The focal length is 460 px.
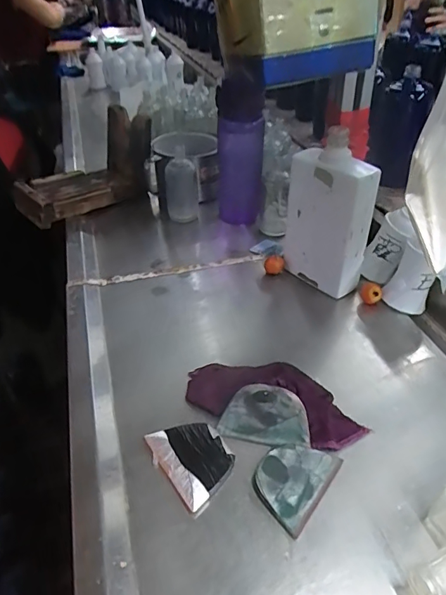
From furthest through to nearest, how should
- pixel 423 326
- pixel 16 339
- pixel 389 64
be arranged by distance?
pixel 16 339, pixel 389 64, pixel 423 326

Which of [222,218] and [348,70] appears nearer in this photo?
[348,70]

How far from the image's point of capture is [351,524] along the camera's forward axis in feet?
1.221

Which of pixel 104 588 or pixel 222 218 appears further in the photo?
pixel 222 218

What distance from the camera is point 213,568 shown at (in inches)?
13.52

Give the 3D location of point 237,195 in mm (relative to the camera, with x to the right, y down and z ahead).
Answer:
(26, -177, 787)

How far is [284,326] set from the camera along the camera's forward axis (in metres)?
0.606

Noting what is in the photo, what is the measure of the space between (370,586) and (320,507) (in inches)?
2.55

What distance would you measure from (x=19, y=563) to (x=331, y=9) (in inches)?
35.89

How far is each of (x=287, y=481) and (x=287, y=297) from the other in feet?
0.980

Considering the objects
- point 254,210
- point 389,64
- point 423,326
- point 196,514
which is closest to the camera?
point 196,514

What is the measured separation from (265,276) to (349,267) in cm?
12.6

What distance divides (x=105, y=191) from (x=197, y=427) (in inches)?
20.09

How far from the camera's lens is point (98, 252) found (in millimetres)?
819

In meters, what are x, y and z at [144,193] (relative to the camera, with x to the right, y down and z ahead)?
(-0.142, -0.188, 0.822)

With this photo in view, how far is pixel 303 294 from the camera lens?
645 mm

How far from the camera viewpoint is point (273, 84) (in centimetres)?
49.1

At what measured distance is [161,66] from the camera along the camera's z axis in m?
1.530

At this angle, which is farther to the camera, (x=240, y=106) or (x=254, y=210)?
(x=254, y=210)

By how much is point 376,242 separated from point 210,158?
338mm

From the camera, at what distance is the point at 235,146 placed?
71.7 centimetres

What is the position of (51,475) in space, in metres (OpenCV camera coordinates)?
(-0.328, 0.340, 0.871)

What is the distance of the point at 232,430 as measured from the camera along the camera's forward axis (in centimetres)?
43.7
